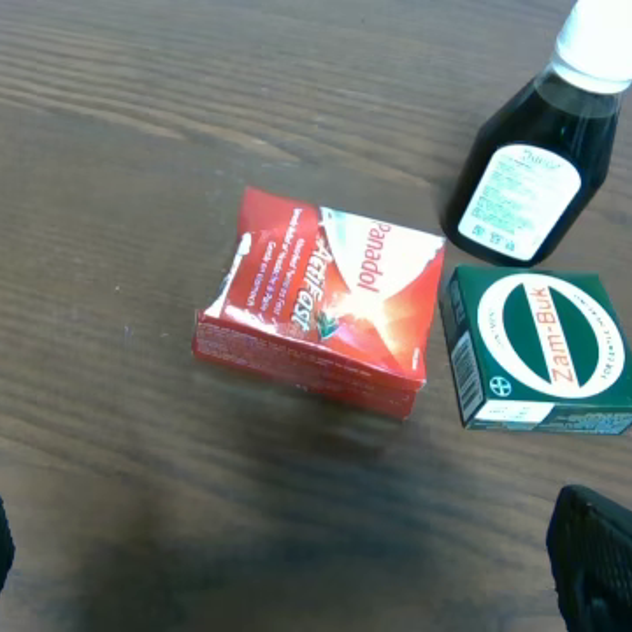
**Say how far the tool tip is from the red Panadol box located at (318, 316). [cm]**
About 11.8 centimeters.

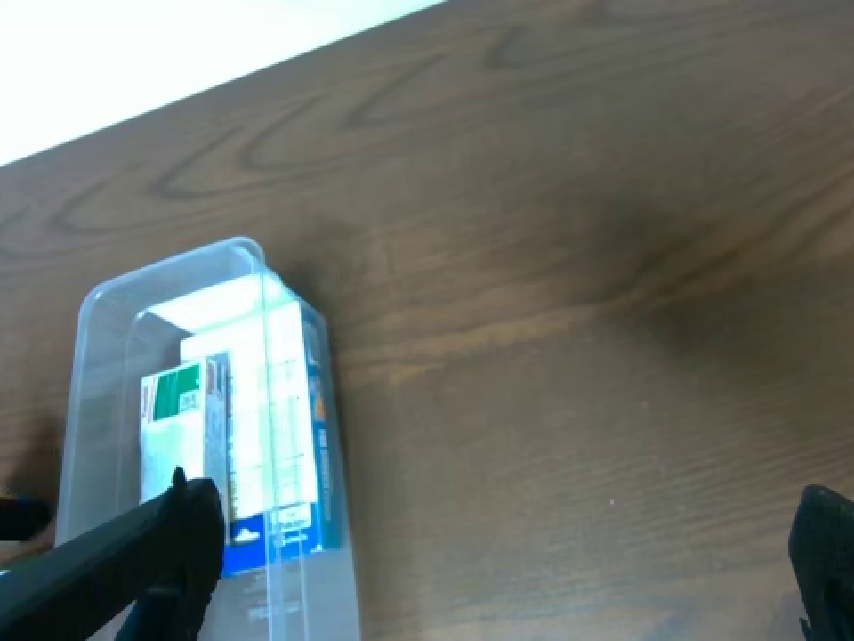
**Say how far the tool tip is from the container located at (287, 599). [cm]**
About 29.7 centimeters.

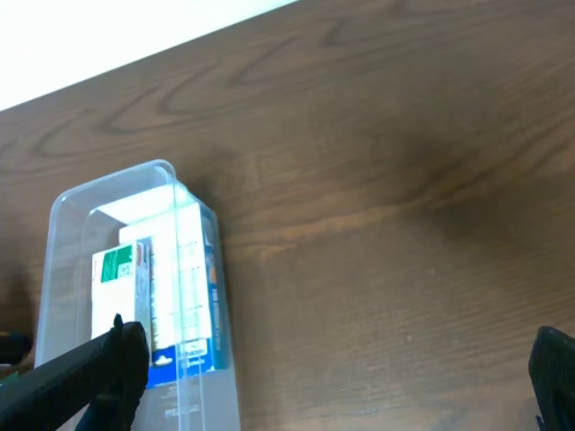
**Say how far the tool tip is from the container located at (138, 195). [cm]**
About 37.7 centimeters.

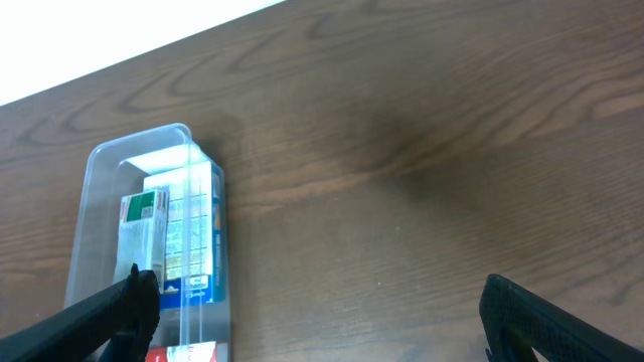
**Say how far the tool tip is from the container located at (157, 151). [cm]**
About 36.2 centimeters.

